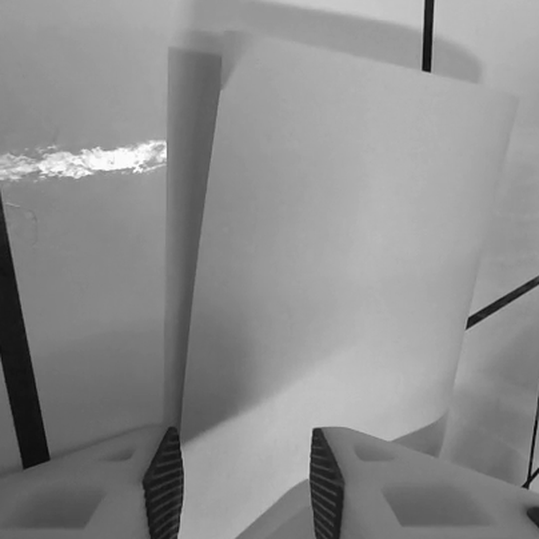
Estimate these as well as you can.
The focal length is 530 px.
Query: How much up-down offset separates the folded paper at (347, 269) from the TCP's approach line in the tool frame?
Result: Offset is 0.020 m up.
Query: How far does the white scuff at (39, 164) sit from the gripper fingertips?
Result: Estimated at 0.059 m.
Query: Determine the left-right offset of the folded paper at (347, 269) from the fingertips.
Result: Maybe 0.022 m right.
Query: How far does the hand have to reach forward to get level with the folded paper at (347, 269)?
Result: 0.032 m ahead.
